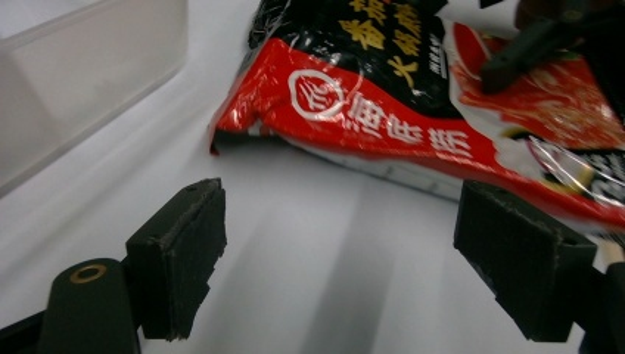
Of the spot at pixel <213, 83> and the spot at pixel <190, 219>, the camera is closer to the spot at pixel <190, 219>.
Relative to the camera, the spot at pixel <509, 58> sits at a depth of 6.7 inches.
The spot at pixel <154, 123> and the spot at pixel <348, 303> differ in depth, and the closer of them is the spot at pixel <348, 303>.
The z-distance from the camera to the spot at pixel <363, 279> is 5.0 inches.
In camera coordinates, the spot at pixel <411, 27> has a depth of 7.5 inches.
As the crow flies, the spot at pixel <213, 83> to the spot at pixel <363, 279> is 4.9 inches.
